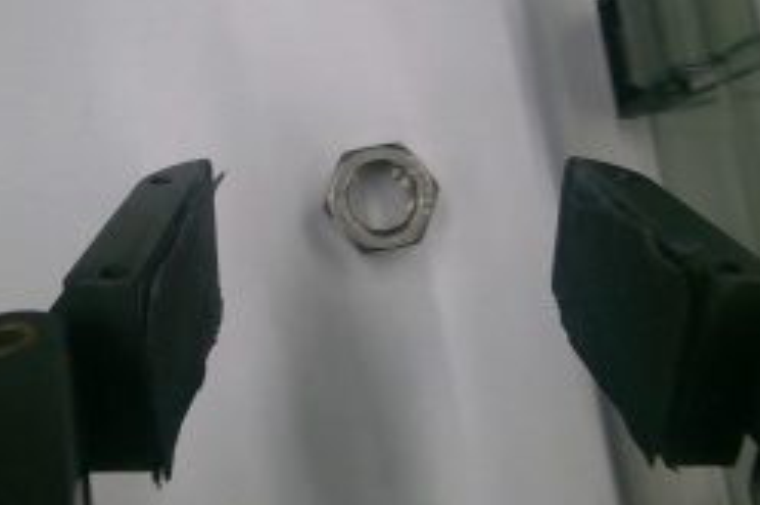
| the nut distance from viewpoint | 13.3 cm |
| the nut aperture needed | 2.3 cm |
